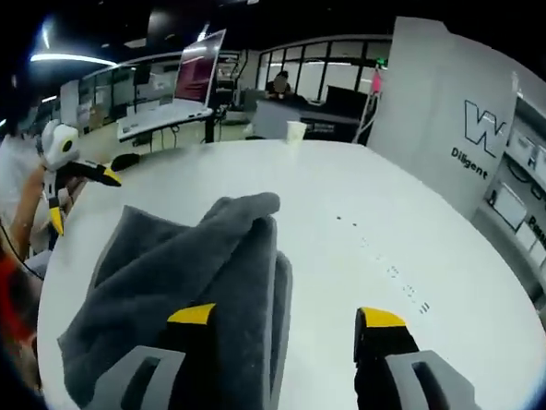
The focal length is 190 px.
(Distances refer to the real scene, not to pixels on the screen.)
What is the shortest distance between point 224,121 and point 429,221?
444.2cm

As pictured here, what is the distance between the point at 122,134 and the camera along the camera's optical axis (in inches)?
13.75

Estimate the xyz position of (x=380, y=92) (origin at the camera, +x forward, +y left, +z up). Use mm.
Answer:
(1939, -1357, 1484)

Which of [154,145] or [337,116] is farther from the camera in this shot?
[154,145]

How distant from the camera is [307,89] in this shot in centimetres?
416.3

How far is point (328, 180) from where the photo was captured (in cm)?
51.1

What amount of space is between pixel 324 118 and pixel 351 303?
2.32m

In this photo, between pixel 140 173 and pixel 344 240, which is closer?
pixel 344 240

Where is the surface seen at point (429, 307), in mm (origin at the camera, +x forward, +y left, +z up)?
(207, -254, -162)

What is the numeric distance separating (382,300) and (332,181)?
0.35m

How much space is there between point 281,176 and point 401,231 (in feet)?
1.05

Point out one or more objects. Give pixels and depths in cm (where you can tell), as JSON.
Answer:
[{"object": "towel", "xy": [178, 267]}, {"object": "white cup", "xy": [295, 131], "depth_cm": 68.7}, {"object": "screen", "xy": [198, 75], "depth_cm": 47.3}]

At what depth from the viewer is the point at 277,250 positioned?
10.34 inches

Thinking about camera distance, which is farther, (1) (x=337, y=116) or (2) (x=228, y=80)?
(2) (x=228, y=80)

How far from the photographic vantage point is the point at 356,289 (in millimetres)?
239

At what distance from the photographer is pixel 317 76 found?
377.6 cm

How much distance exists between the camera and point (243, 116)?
13.930 feet

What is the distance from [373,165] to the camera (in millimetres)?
701
